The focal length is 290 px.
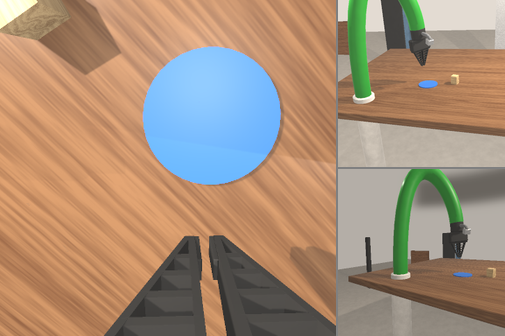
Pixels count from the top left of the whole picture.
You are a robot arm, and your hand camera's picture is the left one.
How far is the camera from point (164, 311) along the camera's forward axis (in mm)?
87

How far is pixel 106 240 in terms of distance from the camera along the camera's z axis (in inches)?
8.92

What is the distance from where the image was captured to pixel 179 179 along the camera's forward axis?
20.5cm

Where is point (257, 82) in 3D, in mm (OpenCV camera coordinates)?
(54, -52, 176)

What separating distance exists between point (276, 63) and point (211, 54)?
1.60 inches

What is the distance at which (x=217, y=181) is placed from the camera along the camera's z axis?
0.198 metres

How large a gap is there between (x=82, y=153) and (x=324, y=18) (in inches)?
6.85

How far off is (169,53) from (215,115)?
4.8 centimetres

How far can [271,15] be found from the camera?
16.7 centimetres

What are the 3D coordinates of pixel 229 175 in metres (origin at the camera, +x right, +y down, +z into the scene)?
(0.042, 0.005, 0.195)

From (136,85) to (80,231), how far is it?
118 millimetres

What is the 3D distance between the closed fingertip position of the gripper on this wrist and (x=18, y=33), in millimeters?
150

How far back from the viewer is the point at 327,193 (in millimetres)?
195

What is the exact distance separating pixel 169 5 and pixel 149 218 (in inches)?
5.53

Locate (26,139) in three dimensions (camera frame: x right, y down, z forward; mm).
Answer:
(-97, -20, 209)

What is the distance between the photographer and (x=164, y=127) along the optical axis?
0.626 ft

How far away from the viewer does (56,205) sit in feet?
0.729

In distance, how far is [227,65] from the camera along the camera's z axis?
17.5cm

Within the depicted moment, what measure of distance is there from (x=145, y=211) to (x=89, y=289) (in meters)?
0.087
